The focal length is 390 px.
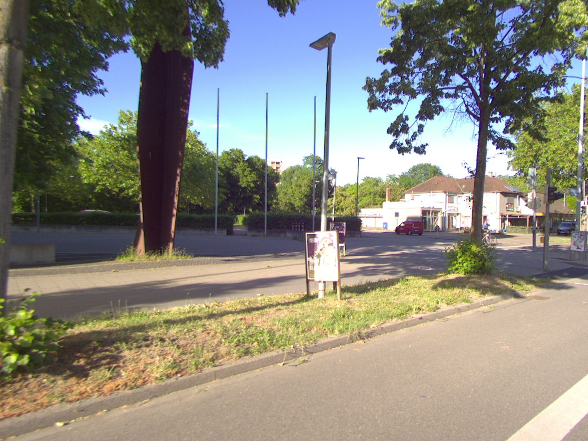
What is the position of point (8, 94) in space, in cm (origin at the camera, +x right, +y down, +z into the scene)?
(-264, -113, 377)

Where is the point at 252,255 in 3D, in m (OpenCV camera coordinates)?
(-1.48, 1.21, 14.15)

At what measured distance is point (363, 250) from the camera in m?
17.2

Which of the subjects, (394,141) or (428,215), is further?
(428,215)

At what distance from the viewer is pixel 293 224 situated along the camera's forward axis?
26600 mm

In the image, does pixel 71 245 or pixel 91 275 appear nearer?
pixel 91 275

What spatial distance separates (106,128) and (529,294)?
1291 inches

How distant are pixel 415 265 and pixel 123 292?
29.5 ft

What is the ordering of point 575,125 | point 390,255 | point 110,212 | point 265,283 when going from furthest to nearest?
1. point 575,125
2. point 110,212
3. point 390,255
4. point 265,283

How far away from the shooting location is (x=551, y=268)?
12.7 meters

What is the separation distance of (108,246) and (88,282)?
9351 mm

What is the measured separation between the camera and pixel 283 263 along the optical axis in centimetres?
1171

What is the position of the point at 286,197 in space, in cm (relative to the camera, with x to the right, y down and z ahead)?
(-118, -359, 6252)

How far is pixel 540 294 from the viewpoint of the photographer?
8.34 m

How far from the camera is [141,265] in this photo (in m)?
10.5

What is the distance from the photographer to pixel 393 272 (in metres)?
11.0

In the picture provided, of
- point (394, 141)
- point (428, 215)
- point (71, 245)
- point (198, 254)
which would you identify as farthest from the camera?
point (428, 215)

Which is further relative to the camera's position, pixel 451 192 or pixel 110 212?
pixel 451 192

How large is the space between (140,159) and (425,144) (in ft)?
27.3

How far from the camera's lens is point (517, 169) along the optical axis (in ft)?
151

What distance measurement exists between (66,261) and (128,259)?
1699 mm

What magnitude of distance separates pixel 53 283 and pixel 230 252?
7797mm

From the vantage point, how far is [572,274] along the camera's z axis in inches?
458
